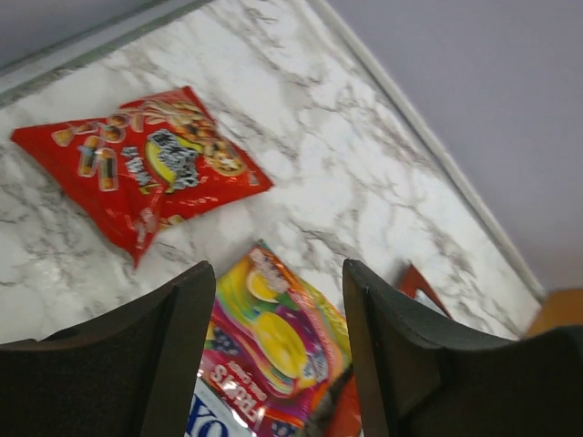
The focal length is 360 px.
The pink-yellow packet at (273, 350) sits 0.263 m from the camera.
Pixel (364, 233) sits 0.373 m from the camera.
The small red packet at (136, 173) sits 0.220 m from the camera.
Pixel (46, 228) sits 0.230 m from the camera.
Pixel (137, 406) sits 0.074 m from the camera.
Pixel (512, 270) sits 0.504 m from the camera.
